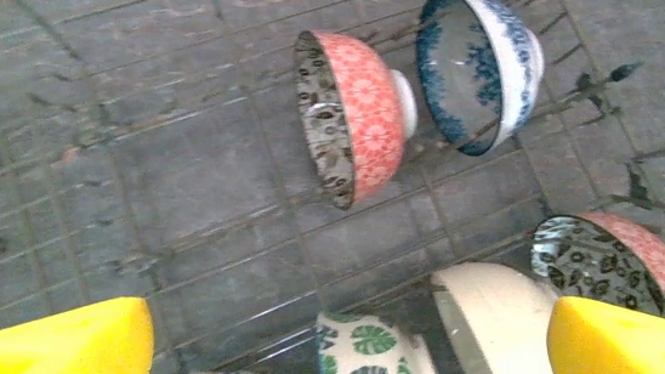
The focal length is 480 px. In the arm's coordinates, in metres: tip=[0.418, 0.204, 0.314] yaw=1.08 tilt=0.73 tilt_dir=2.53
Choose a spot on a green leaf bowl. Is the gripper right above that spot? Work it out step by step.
Green leaf bowl: at (375, 370)
Where the gripper would land: (310, 284)
Gap right in the image ~ 0.033 m
Gap up in the image ~ -0.043 m
Image right, in the arm's axes = (cos(yaw), sin(yaw)) = (cos(1.08), sin(1.08)) = (0.471, 0.882)
Image up, in the arm's axes = (-sin(yaw), cos(yaw)) = (-0.882, 0.471)
Move = gap right * image right + gap up * image up = 0.033 * (0.471, 0.882) + (-0.043) * (-0.882, 0.471) = (0.053, 0.009) m
Target = tip + move = (0.418, 0.204) + (0.053, 0.009) = (0.471, 0.213) m
Distance to move = sqrt(0.053**2 + 0.009**2) = 0.054 m
Lined up (within 0.02 m)? 0.054 >= 0.02, so no
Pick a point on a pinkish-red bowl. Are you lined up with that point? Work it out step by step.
Pinkish-red bowl: at (356, 115)
Where the gripper would land: (310, 284)
Gap right in the image ~ 0.019 m
Gap up in the image ~ 0.091 m
Image right, in the arm's axes = (cos(yaw), sin(yaw)) = (cos(1.08), sin(1.08)) = (0.471, 0.882)
Image up, in the arm's axes = (-sin(yaw), cos(yaw)) = (-0.882, 0.471)
Move = gap right * image right + gap up * image up = 0.019 * (0.471, 0.882) + 0.091 * (-0.882, 0.471) = (-0.071, 0.060) m
Target = tip + move = (0.418, 0.204) + (-0.071, 0.060) = (0.347, 0.264) m
Distance to move = sqrt((-0.071)**2 + 0.060**2) = 0.093 m
Lined up (within 0.02 m)? 0.093 >= 0.02, so no
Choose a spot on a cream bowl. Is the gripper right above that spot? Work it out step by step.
Cream bowl: at (502, 340)
Where the gripper would land: (310, 284)
Gap right in the image ~ 0.099 m
Gap up in the image ~ -0.026 m
Image right, in the arm's axes = (cos(yaw), sin(yaw)) = (cos(1.08), sin(1.08)) = (0.471, 0.882)
Image up, in the arm's axes = (-sin(yaw), cos(yaw)) = (-0.882, 0.471)
Move = gap right * image right + gap up * image up = 0.099 * (0.471, 0.882) + (-0.026) * (-0.882, 0.471) = (0.070, 0.075) m
Target = tip + move = (0.418, 0.204) + (0.070, 0.075) = (0.488, 0.279) m
Distance to move = sqrt(0.070**2 + 0.075**2) = 0.103 m
Lined up (within 0.02 m)? 0.103 >= 0.02, so no
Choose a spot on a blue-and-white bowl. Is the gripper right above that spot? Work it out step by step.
Blue-and-white bowl: at (484, 72)
Where the gripper would land: (310, 284)
Gap right in the image ~ 0.131 m
Gap up in the image ~ 0.160 m
Image right, in the arm's axes = (cos(yaw), sin(yaw)) = (cos(1.08), sin(1.08)) = (0.471, 0.882)
Image up, in the arm's axes = (-sin(yaw), cos(yaw)) = (-0.882, 0.471)
Move = gap right * image right + gap up * image up = 0.131 * (0.471, 0.882) + 0.160 * (-0.882, 0.471) = (-0.079, 0.191) m
Target = tip + move = (0.418, 0.204) + (-0.079, 0.191) = (0.339, 0.395) m
Distance to move = sqrt((-0.079)**2 + 0.191**2) = 0.207 m
Lined up (within 0.02 m)? 0.207 >= 0.02, so no
